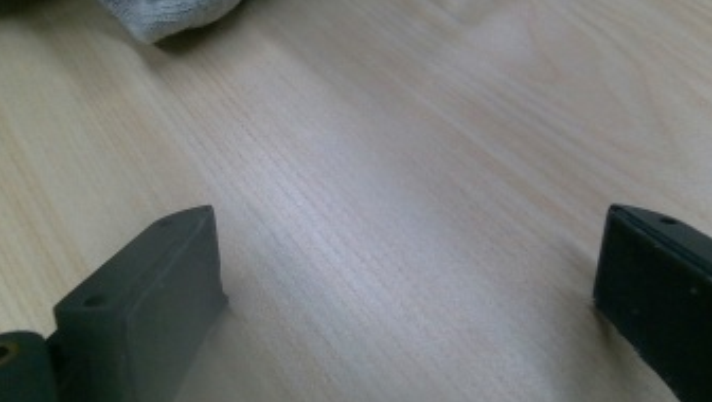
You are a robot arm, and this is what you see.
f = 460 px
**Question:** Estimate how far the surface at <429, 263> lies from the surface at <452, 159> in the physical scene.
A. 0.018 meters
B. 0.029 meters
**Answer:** B. 0.029 meters

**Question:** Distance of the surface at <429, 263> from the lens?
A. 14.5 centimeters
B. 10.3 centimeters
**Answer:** B. 10.3 centimeters

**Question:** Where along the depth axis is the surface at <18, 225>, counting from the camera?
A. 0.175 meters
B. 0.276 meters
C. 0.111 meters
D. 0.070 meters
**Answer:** C. 0.111 meters

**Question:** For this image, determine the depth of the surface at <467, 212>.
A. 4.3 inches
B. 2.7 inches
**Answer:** A. 4.3 inches

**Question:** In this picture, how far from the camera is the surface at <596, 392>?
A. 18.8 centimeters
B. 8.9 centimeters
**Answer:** B. 8.9 centimeters

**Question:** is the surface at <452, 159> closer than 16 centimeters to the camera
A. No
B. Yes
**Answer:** B. Yes

